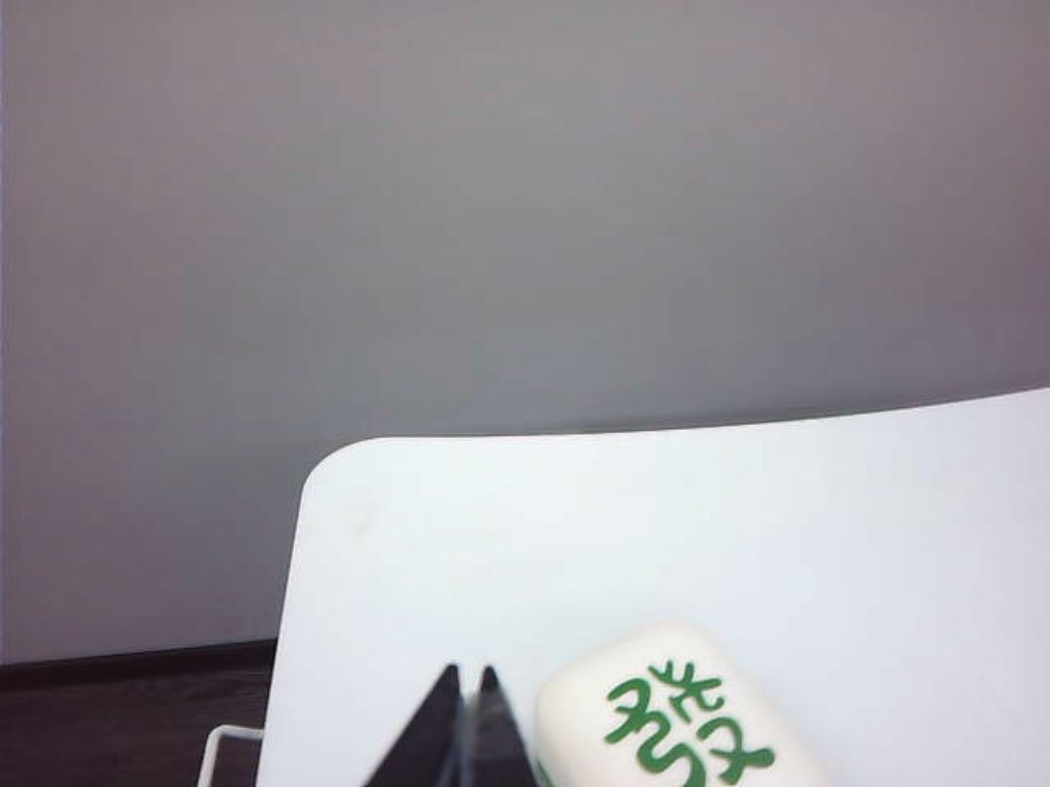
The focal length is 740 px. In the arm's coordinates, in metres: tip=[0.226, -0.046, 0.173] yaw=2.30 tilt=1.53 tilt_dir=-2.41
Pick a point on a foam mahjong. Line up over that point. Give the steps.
Foam mahjong: at (681, 728)
Where the gripper would land: below the image
Offset right in the image ≈ 0.053 m
Offset up in the image ≈ 0.108 m
Image right, in the arm's axes = (cos(yaw), sin(yaw)) = (cos(2.30), sin(2.30)) = (-0.666, 0.746)
Image up, in the arm's axes = (-sin(yaw), cos(yaw)) = (-0.746, -0.666)
Move = offset right × image right + offset up × image up = 0.053 × (-0.666, 0.746) + 0.108 × (-0.746, -0.666) = (-0.116, -0.032) m
Goal = tip + move = (0.226, -0.046) + (-0.116, -0.032) = (0.110, -0.078) m
Length of the move = √((-0.116)² + (-0.032)²) = 0.120 m
Lined up before the move (within 0.02 m)? 0.120 ≥ 0.02, so no
